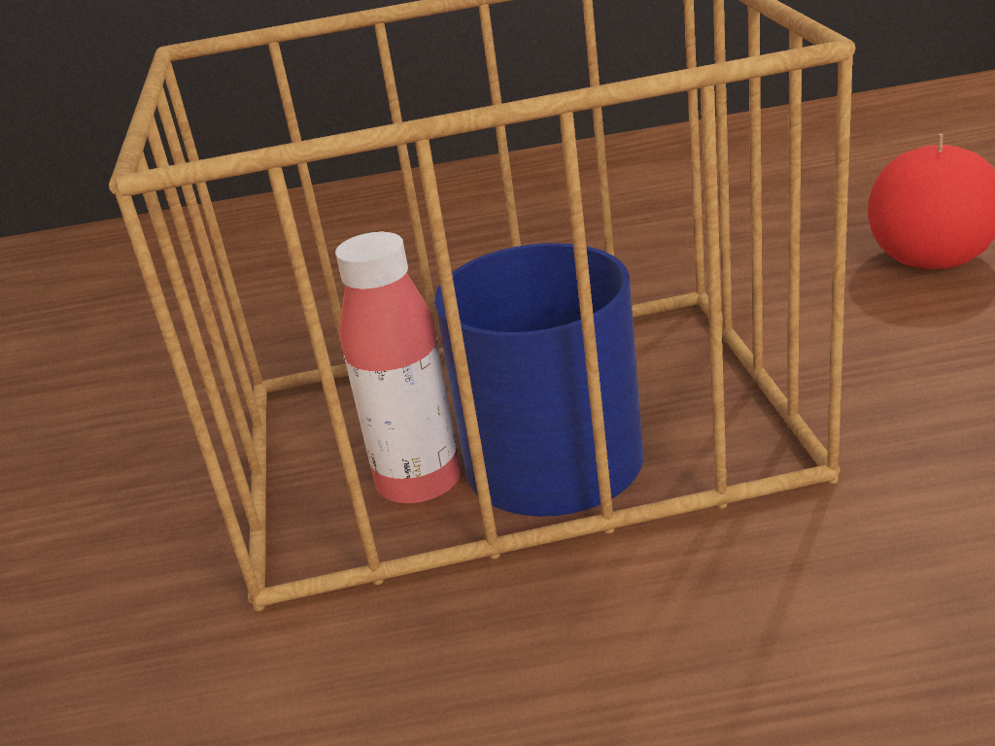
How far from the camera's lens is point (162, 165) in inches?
18.54

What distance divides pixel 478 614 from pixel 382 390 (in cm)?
10.9

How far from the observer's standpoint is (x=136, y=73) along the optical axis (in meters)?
1.017

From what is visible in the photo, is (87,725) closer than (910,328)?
Yes

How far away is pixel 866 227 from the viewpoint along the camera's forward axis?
0.719 meters

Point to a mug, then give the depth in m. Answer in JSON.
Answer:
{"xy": [545, 376], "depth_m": 0.473}

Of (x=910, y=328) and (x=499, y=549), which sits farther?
(x=910, y=328)

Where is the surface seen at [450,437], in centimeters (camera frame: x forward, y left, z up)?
(53.3, 2.3, -3.1)

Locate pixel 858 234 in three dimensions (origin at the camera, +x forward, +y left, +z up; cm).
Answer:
(71.3, -23.2, 8.9)

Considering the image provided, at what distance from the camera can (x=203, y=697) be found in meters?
0.444

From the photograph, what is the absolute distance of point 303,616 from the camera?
47.7 centimetres

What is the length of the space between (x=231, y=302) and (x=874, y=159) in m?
0.483

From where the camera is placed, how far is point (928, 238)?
2.053 feet

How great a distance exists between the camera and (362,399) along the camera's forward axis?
1.674ft

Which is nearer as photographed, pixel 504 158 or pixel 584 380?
pixel 584 380

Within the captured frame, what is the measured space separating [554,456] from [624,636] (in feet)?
0.293

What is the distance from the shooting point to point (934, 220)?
0.620 metres

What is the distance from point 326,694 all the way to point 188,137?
11.29 inches
